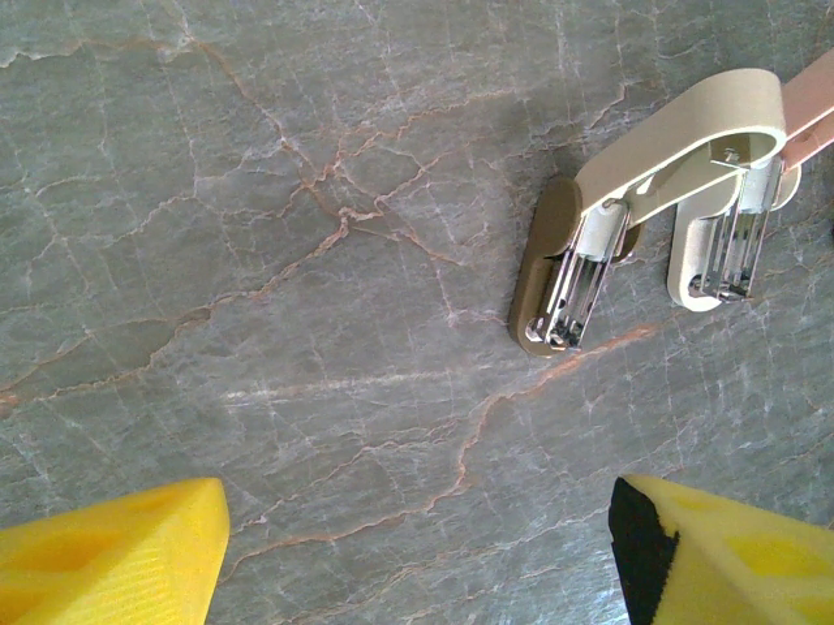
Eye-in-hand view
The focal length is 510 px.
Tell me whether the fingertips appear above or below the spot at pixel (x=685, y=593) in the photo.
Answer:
Above
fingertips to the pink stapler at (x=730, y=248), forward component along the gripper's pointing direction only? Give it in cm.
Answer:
11.2 cm
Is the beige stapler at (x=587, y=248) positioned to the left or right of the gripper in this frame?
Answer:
Right
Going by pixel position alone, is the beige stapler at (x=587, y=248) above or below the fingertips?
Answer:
Above
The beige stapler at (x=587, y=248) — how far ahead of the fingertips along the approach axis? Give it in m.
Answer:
0.095 m
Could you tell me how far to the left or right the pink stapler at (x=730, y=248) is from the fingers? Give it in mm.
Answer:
Right 115 mm
